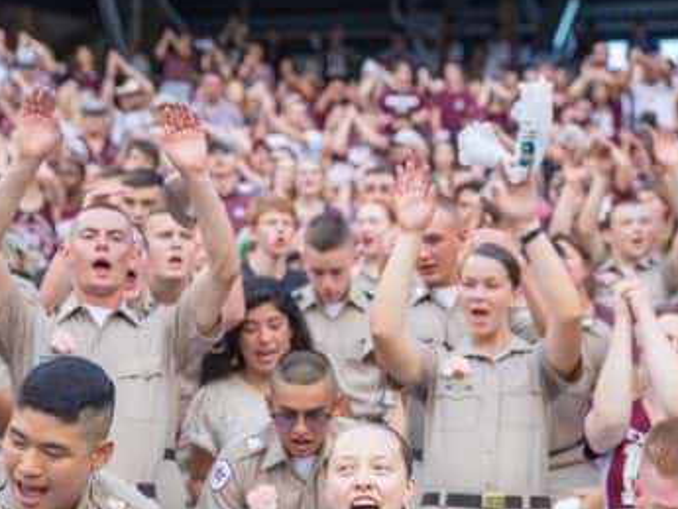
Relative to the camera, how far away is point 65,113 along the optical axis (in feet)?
50.8

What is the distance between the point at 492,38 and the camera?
24.0 metres

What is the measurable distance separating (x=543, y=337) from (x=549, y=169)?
681cm

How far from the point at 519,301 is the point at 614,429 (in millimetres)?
2079

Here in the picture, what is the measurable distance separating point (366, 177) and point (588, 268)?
6.89 ft

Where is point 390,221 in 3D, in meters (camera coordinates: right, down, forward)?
(0.28, -0.18, 9.06)

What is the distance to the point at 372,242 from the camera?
886 centimetres

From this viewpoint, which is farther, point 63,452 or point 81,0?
point 81,0

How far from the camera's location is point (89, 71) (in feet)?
59.5

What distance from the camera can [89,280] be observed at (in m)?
6.59

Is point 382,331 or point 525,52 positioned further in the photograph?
point 525,52

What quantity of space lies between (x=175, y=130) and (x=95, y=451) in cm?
166

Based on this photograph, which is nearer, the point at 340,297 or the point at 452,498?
the point at 452,498

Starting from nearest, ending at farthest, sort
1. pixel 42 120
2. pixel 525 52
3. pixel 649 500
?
pixel 649 500 → pixel 42 120 → pixel 525 52

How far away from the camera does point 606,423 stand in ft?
19.4

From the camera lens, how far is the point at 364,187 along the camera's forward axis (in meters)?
9.93

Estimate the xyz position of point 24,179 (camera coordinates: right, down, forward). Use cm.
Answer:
(-114, -27, 616)

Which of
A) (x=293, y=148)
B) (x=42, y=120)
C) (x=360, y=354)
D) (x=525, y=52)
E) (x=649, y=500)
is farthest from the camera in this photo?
(x=525, y=52)

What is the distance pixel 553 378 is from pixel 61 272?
7.15 feet

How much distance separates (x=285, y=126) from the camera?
14.5 meters

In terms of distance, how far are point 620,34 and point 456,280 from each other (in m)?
19.7

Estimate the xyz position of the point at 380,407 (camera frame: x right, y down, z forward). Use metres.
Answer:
(0.19, 0.70, 7.59)

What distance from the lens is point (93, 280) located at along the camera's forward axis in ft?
21.6
